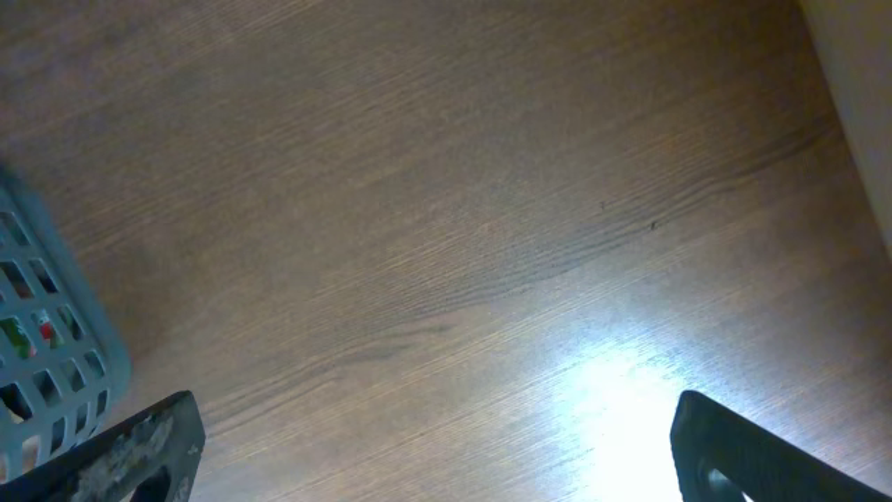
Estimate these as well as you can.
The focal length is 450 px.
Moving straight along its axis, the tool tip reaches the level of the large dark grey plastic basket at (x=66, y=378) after 5.9 inches.
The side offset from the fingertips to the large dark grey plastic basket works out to 9.4 inches to the left.
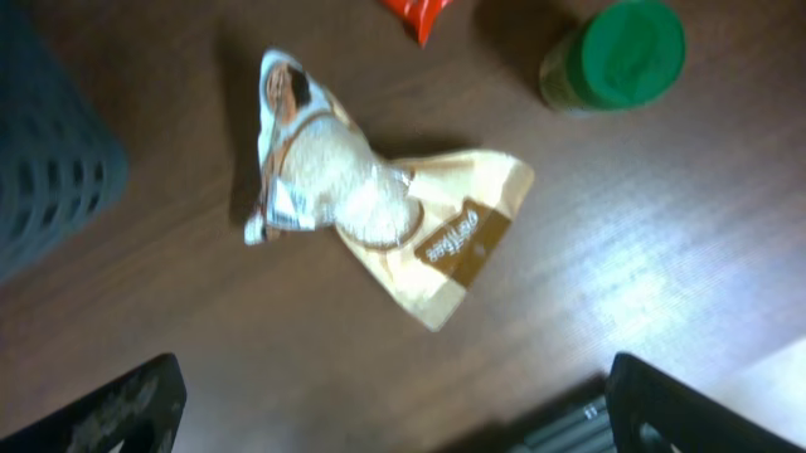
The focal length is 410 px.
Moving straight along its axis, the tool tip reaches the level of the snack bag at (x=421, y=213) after 8.5 inches.
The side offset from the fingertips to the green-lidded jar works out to 5.2 inches to the right.
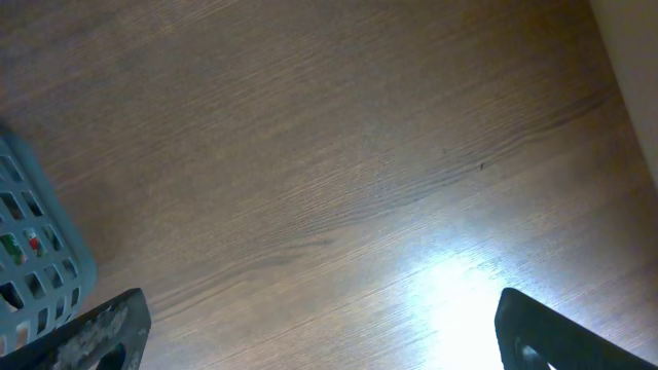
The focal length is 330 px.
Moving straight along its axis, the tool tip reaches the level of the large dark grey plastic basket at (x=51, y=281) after 6.0 inches.
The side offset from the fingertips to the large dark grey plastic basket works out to 9.4 inches to the left.
